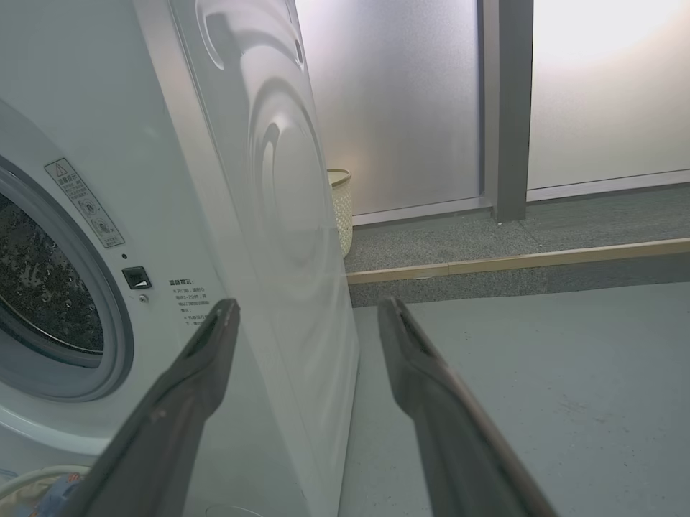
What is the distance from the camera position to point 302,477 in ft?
1.44

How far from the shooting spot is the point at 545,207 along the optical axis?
1.26 metres

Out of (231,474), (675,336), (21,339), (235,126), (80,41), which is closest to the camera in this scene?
(80,41)

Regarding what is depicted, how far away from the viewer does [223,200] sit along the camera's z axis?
30.7 centimetres

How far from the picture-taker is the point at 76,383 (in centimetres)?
44.3

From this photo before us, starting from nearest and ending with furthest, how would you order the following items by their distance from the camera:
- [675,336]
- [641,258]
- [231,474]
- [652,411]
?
[231,474] < [652,411] < [675,336] < [641,258]

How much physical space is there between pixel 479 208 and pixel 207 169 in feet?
3.70

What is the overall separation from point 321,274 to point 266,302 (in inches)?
8.93

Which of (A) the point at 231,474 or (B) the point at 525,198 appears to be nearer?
(A) the point at 231,474

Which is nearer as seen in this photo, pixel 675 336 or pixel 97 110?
pixel 97 110

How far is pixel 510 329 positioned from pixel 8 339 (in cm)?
104.2

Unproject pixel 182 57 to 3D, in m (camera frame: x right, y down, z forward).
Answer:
(-0.127, -0.157, 0.260)

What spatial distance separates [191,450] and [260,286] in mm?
300

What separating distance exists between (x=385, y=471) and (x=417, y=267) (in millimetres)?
571

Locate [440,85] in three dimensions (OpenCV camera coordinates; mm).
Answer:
(296, -541, 1125)

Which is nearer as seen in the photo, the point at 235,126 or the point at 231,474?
the point at 235,126

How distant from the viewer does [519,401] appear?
753 millimetres

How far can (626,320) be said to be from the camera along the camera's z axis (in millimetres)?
909

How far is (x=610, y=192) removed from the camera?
121.7 cm

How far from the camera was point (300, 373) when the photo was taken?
46.4 centimetres

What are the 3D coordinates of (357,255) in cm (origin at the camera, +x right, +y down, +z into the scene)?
(3.9, -0.8, 119.2)

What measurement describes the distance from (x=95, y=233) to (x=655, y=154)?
5.000ft

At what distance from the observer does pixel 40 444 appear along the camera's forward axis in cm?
46.9
